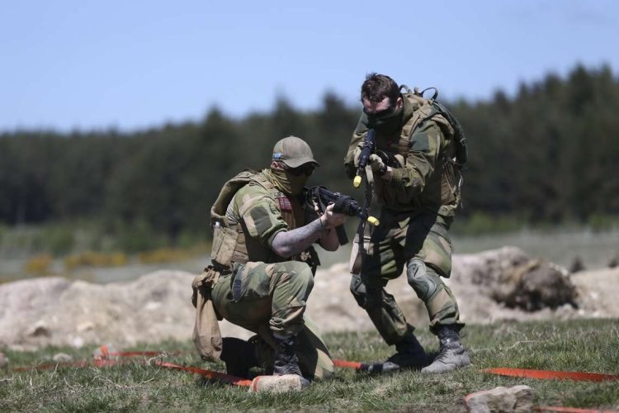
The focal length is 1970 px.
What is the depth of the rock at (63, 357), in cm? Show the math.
Opposite edges: (52, 357), (72, 357)
Physical size ≈ 21.1 cm
Apparent size = 72 - 52 = 20 px
Depth = focal length * physical size / apparent size = 1970 * 21.1 / 20 = 2078.3 cm
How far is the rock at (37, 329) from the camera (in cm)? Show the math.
Opposite edges: (26, 332), (51, 331)
Physical size ≈ 33.6 cm
Apparent size = sqrt((51 - 26)^2 + (332 - 331)^2) = 25 px
Depth = focal length * physical size / apparent size = 1970 * 33.6 / 25 = 2647.7 cm
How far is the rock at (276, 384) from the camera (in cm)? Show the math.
Opposite edges: (249, 385), (302, 383)
Physical size ≈ 37.3 cm
Apparent size = sqrt((302 - 249)^2 + (385 - 383)^2) = 53 px
Depth = focal length * physical size / apparent size = 1970 * 37.3 / 53 = 1386.4 cm
